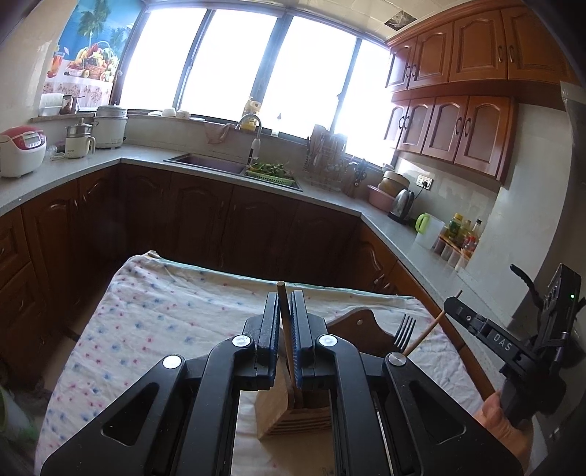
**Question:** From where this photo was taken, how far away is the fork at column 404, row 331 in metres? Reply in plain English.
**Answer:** That's 0.220 m.

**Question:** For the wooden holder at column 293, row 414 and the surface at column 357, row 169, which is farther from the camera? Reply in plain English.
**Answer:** My answer is the surface at column 357, row 169.

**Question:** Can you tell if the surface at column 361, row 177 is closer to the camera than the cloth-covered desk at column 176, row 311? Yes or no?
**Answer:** No

